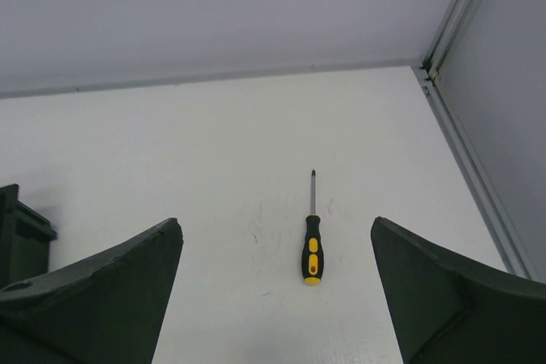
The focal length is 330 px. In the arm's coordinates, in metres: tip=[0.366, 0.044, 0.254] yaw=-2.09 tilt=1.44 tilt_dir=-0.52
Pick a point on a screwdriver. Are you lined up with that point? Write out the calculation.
Screwdriver: pixel (312, 250)
Where the gripper would land, going straight down: (281, 318)
Error right in the picture ≈ 0.036 m
Error up in the picture ≈ 0.069 m
Picture right, in the arm's axes = (cos(yaw), sin(yaw)) = (cos(-2.09), sin(-2.09)) = (-0.496, -0.868)
Picture up, in the arm's axes = (-sin(yaw), cos(yaw)) = (0.868, -0.496)
Move = error right × picture right + error up × picture up = 0.036 × (-0.496, -0.868) + 0.069 × (0.868, -0.496) = (0.042, -0.065) m
New position = tip + move = (0.366, 0.044) + (0.042, -0.065) = (0.408, -0.021) m
Distance to move = √(0.042² + (-0.065)²) = 0.077 m
Lined up (within 0.02 m)? 0.077 ≥ 0.02, so no
